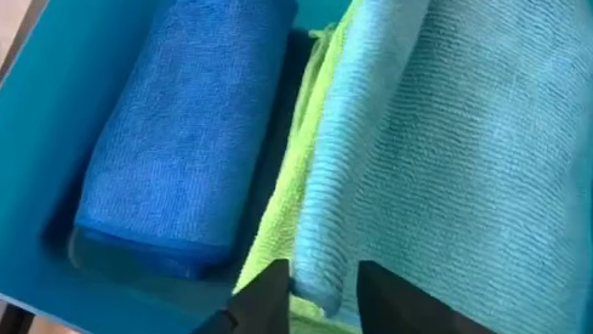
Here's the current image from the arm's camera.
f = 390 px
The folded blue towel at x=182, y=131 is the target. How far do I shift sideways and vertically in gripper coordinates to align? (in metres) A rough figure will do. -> Left: 0.06 m / up: 0.03 m.
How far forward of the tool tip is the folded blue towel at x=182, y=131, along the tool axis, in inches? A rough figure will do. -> 3 in.
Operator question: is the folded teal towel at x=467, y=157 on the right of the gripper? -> Yes.
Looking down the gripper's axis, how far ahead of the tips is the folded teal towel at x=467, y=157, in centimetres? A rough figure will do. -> 3 cm.
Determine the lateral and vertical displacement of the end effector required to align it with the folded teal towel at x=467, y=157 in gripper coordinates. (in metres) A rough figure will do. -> Right: 0.05 m / up: 0.03 m.
